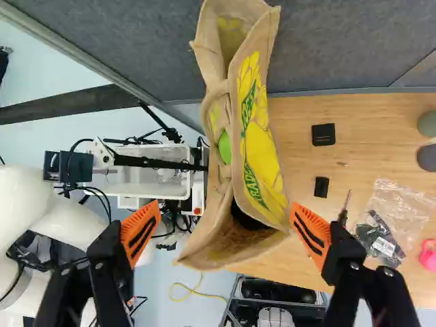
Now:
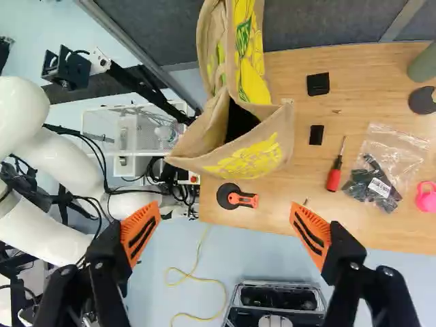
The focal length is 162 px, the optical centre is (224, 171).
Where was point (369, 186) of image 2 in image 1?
[373, 245]
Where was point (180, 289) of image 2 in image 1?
[185, 305]
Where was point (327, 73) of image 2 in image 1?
[333, 124]
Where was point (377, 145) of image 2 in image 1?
[383, 202]
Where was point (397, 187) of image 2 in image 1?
[402, 245]
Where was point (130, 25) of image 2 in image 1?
[130, 73]
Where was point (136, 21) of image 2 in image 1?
[136, 70]
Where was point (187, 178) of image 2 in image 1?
[190, 210]
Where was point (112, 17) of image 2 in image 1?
[110, 67]
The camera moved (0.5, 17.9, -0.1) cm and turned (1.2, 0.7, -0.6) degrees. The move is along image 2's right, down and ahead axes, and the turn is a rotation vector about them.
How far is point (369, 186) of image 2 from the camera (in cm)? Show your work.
In image 1: (373, 245)
Lens distortion: small
With the camera's turn undone = (373, 245) rotated by (-1.2, -0.7, 0.6) degrees = (370, 250)
Parallax in y = 250 − 186 = 64 px
Pixels from centre = 250 − 171 = 79 px
Depth = (focal length × move down − pixels from centre × move ahead) ÷ parallax = (162 × 17.9 − 79 × (-0.1)) ÷ 64 = (2899.8 − (-7.9)) ÷ 64 = 2907.7 ÷ 64 = 45.4 cm
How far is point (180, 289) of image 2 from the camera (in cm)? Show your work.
In image 1: (185, 305)
Lens distortion: small
With the camera's turn undone = (185, 305) rotated by (-1.2, -0.7, 0.6) degrees = (181, 311)
Parallax in y = 311 − 289 = 22 px
Pixels from centre = 311 − 171 = 140 px
Depth = (focal length × move down − pixels from centre × move ahead) ÷ parallax = (162 × 17.9 − 140 × (-0.1)) ÷ 22 = (2899.8 − (-14)) ÷ 22 = 2913.8 ÷ 22 = 132.4 cm
